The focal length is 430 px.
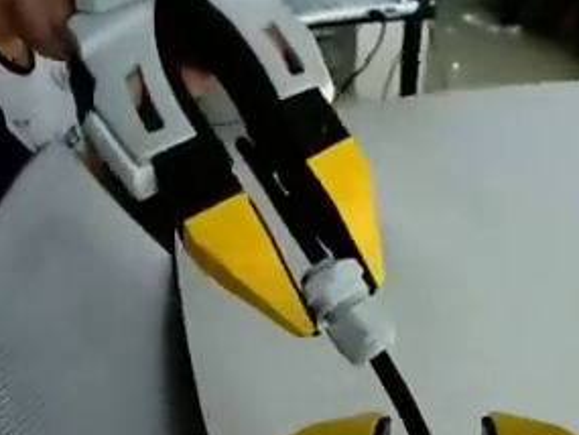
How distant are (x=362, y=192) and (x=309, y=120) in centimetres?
2.9

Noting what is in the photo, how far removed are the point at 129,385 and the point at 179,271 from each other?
0.422 ft

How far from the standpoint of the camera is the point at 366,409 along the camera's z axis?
27.8cm

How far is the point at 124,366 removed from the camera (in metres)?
0.293

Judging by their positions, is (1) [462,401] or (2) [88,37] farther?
(1) [462,401]

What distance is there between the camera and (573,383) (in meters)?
0.259

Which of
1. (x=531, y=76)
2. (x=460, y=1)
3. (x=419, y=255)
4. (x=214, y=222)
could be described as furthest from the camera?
(x=460, y=1)

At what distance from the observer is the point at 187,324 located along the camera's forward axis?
13.71 inches

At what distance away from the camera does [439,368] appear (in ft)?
0.957

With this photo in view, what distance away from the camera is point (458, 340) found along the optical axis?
0.307m

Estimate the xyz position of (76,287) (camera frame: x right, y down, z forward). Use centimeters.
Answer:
(-15.9, 4.9, 28.5)

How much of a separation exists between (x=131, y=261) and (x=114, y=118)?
259 millimetres

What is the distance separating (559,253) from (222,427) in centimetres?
34.4

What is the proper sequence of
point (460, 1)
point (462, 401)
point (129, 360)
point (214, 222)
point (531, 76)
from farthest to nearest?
point (460, 1) → point (531, 76) → point (129, 360) → point (462, 401) → point (214, 222)

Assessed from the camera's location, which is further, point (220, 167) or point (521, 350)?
point (521, 350)

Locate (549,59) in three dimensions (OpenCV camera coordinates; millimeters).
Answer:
(1872, -1208, 2630)

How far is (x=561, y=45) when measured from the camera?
286.6 centimetres

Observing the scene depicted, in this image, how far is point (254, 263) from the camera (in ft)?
0.395

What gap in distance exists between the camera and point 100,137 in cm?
12.6

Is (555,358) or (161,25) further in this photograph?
(555,358)

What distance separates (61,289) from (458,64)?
2.787 meters

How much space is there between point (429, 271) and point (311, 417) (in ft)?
0.552

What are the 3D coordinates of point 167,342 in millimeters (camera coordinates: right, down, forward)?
(-107, 102, 344)
